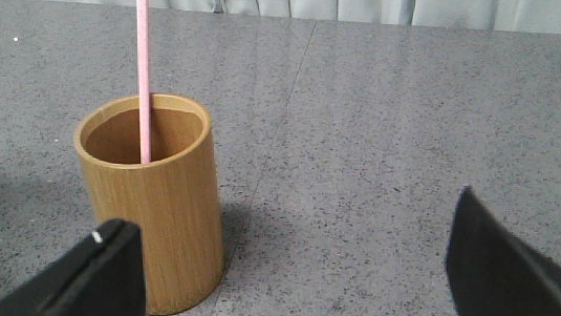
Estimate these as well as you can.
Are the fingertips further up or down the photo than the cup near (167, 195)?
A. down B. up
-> A.
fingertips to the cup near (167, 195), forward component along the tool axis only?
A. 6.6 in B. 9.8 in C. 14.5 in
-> A.
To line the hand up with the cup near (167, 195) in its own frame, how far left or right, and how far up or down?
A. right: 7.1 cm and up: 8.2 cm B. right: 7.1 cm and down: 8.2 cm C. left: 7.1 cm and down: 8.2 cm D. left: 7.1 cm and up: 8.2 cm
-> C.
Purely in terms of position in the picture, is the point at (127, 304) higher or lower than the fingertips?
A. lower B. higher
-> A.
